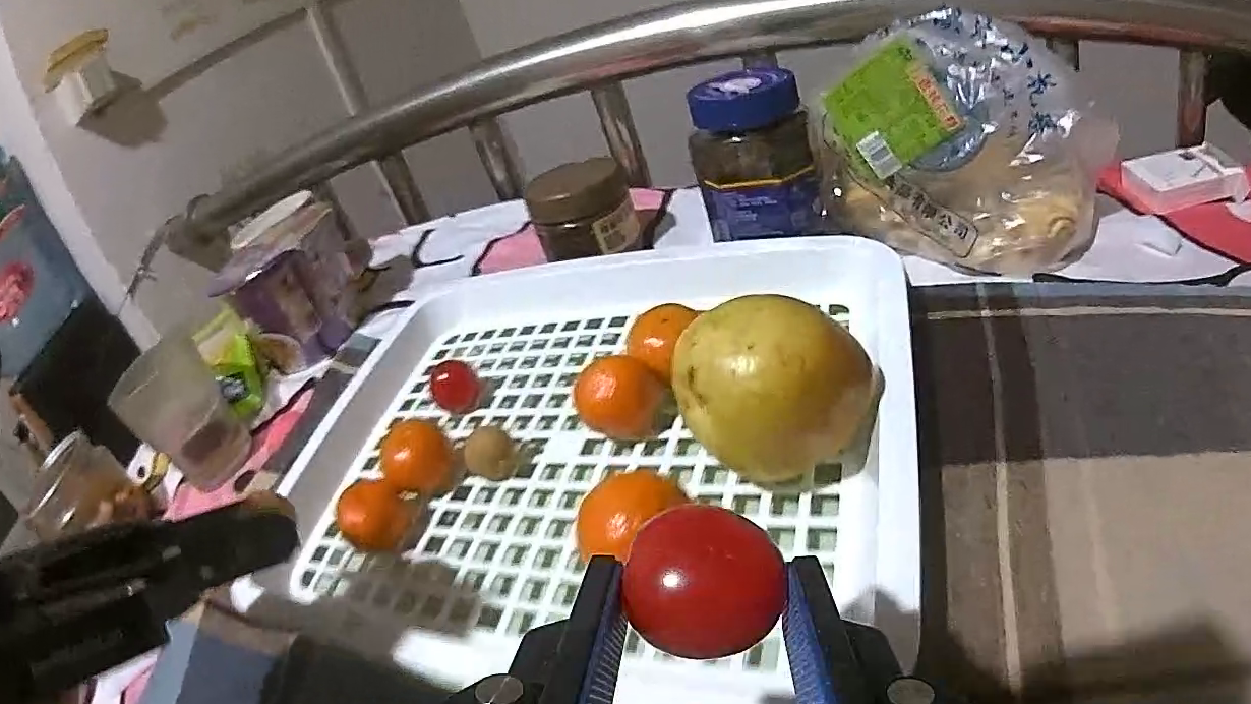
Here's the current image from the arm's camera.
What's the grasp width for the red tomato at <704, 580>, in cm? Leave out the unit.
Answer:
3.0
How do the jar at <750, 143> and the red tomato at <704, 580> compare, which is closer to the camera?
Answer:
red tomato
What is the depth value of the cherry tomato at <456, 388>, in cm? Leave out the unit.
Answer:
32.0
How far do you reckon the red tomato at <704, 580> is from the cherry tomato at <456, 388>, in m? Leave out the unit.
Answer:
0.255
